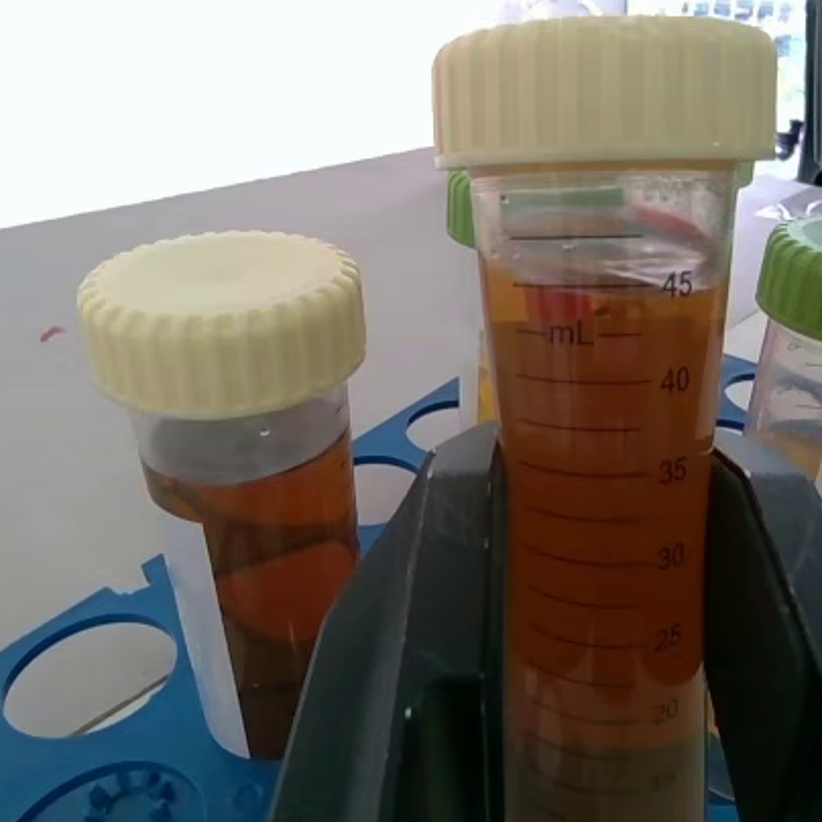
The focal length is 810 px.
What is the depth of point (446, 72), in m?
0.073
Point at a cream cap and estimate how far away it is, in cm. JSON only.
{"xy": [237, 324], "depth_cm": 9.4}
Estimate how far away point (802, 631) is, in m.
0.063
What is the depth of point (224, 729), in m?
0.127
